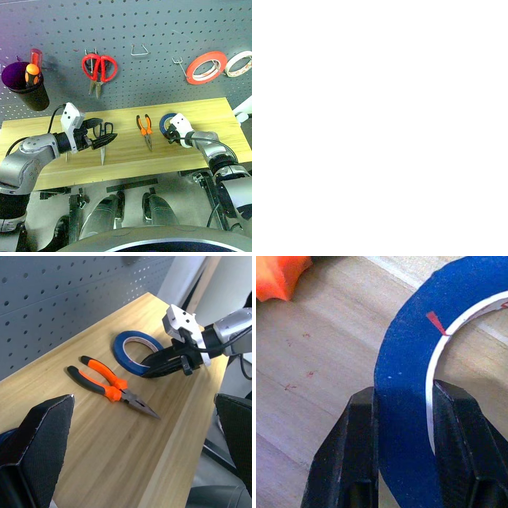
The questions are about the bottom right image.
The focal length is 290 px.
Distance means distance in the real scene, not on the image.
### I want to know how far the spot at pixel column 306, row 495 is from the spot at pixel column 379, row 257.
~9.5 centimetres

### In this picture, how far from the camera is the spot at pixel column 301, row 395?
~11.0 centimetres

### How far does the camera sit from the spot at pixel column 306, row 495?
~6.1 centimetres

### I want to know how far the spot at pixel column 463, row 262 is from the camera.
~10.1 centimetres

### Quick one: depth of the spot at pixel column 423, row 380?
~9.9 centimetres

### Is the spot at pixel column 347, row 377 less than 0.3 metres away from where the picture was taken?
yes

